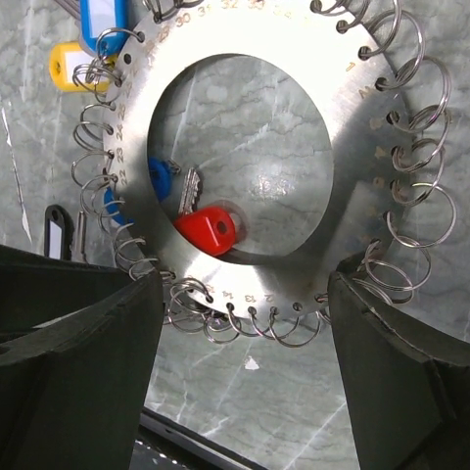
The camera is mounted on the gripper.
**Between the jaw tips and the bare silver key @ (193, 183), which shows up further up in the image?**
In the image, the bare silver key @ (193, 183) appears further up.

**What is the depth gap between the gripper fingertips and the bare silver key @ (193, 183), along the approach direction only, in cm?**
Along the tool axis, the bare silver key @ (193, 183) sits beyond the tool tip by 5cm.

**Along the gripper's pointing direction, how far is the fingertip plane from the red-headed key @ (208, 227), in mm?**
The gripper's remaining advance to be level with the red-headed key @ (208, 227) is 31mm.

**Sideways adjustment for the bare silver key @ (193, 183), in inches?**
Measured sideways from the fingers, the position of the bare silver key @ (193, 183) is 1in to the left.

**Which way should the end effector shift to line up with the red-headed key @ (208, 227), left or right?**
The red-headed key @ (208, 227) lies to the gripper's left.

